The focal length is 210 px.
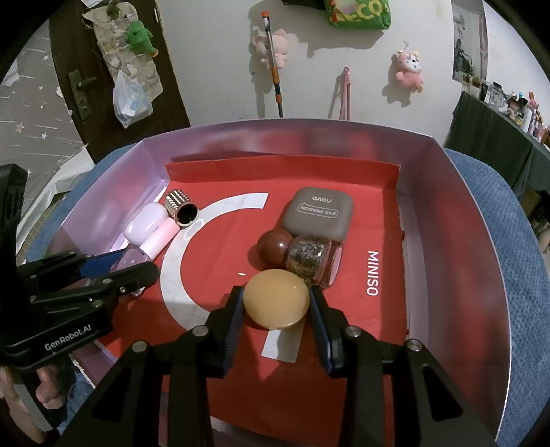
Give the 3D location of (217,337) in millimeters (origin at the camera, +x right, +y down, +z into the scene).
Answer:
(-23, 39, 75)

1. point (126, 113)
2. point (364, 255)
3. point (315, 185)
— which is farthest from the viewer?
point (126, 113)

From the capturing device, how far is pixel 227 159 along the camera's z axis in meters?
0.198

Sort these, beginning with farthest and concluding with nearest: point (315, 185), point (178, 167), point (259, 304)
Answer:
point (178, 167) → point (315, 185) → point (259, 304)

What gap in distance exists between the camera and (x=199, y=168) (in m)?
0.214

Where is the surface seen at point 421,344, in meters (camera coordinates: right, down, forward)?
(0.058, 0.042, 0.061)

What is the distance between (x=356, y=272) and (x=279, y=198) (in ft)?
0.319

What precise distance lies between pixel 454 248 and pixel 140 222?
248 mm

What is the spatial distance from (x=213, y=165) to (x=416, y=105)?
1334 millimetres

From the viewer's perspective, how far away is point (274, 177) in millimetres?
201

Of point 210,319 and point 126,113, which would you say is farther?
point 126,113

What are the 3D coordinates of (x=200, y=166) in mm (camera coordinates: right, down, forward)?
(-82, -80, 211)

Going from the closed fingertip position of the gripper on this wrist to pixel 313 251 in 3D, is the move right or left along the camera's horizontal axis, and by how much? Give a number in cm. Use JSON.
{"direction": "right", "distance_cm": 2.2}

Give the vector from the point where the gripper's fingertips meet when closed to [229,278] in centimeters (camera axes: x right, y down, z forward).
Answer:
(-3.5, -0.8, 1.9)

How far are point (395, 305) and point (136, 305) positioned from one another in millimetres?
193

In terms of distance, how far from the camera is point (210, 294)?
14.2 cm

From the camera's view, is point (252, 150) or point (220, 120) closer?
point (252, 150)

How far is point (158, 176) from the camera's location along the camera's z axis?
9.74 inches

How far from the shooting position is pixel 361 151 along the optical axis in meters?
0.158

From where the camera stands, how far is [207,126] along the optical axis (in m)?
0.181

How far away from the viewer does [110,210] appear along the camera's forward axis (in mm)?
186

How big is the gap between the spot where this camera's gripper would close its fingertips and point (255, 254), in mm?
42

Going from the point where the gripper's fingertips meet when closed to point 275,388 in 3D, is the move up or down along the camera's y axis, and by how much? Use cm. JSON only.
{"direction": "down", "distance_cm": 4.7}

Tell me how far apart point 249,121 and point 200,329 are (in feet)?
0.555

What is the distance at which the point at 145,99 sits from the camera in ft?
2.317

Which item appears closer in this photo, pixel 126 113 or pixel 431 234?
pixel 431 234

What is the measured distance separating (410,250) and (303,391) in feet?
0.399
